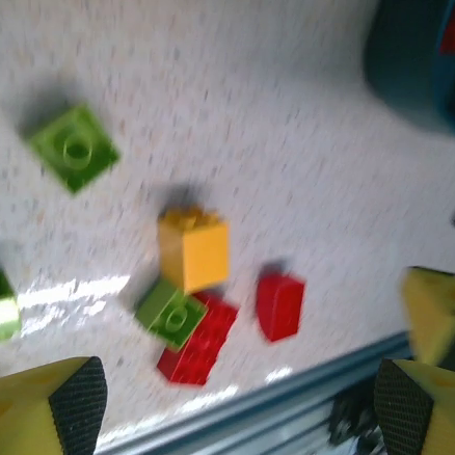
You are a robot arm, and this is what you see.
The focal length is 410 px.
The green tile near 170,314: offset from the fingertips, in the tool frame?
43 mm left / 85 mm down / 129 mm forward
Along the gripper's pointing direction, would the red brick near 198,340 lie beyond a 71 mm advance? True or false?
true
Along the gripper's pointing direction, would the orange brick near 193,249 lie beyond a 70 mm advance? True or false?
true
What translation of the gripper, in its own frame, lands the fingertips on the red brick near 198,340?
28 mm left / 116 mm down / 140 mm forward
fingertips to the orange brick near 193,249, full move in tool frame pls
27 mm left / 42 mm down / 133 mm forward
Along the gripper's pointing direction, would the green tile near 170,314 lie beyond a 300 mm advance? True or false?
false
